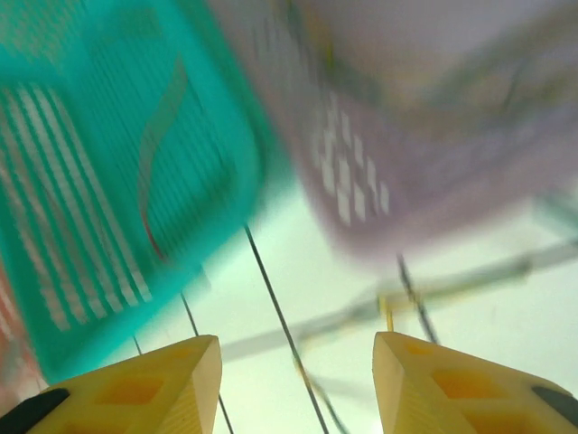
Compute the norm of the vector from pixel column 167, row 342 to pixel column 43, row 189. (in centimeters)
18.5 centimetres.

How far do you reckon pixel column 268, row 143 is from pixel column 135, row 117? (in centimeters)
16.3 centimetres.

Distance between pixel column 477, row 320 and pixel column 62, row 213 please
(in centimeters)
34.4 centimetres.

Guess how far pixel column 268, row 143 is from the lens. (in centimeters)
25.2 centimetres.

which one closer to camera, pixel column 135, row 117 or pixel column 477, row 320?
Pixel column 477, row 320.

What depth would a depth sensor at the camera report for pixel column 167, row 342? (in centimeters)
34.8 centimetres.

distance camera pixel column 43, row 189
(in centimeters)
32.9 centimetres.

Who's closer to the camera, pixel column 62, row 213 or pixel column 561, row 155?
Pixel column 561, row 155.

